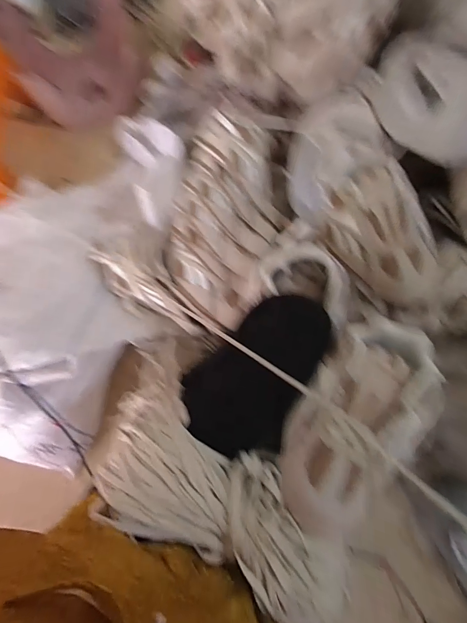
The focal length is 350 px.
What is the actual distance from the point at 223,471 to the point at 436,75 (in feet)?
2.141

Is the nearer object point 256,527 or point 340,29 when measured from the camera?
point 256,527

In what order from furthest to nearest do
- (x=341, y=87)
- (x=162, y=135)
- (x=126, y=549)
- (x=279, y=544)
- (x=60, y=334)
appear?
(x=162, y=135) > (x=341, y=87) > (x=60, y=334) > (x=279, y=544) > (x=126, y=549)

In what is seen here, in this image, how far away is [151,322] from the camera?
743 millimetres

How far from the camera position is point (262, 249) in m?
0.644

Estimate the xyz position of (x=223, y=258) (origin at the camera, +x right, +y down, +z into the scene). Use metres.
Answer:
(-0.019, -0.098, 0.646)

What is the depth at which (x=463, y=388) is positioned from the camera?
728mm

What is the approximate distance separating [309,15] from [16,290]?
2.281 ft

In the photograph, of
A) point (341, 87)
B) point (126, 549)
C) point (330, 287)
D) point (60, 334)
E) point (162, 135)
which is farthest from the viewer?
point (162, 135)

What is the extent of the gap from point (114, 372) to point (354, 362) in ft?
1.767

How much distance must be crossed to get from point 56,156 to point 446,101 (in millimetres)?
872

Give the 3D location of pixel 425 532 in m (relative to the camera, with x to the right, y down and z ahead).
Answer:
(0.400, 0.459, 0.727)

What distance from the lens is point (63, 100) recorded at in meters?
0.877

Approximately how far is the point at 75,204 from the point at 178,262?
24.6cm

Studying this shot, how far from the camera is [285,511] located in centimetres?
37.9

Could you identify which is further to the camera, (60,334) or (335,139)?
(335,139)

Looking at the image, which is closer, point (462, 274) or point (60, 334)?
point (462, 274)

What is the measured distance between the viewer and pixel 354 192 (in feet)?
1.819

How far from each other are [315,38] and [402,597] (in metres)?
1.079

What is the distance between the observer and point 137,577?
29.6 centimetres

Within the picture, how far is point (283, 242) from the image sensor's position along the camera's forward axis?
64.7cm

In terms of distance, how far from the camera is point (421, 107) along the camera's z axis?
604 millimetres

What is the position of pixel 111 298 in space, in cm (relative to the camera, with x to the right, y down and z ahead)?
(-24.5, -2.6, 70.1)
